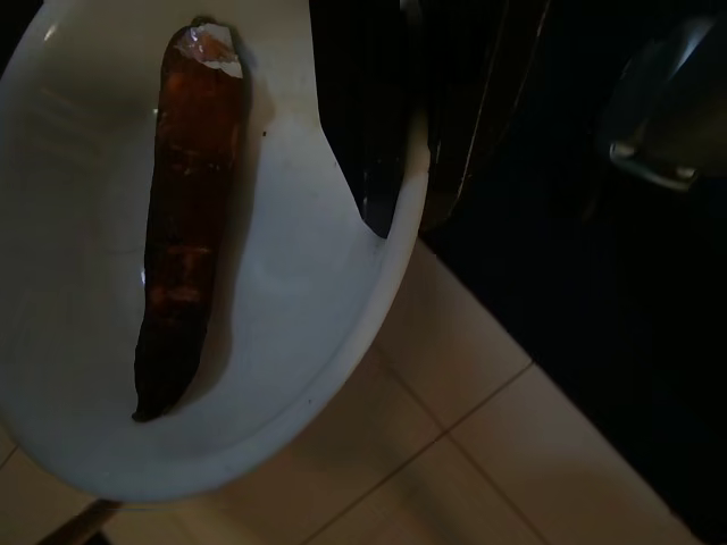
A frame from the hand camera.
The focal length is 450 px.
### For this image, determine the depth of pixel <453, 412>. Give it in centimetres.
74.6 centimeters.

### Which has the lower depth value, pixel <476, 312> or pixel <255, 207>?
Pixel <255, 207>.

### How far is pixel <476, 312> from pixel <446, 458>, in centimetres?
25.6 centimeters.

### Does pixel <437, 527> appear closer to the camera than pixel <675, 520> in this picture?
No.

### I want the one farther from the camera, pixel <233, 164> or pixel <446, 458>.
Pixel <446, 458>.

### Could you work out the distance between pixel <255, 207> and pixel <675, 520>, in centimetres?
77.5 centimeters.

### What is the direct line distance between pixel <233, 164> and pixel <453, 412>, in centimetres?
68.0 centimeters.

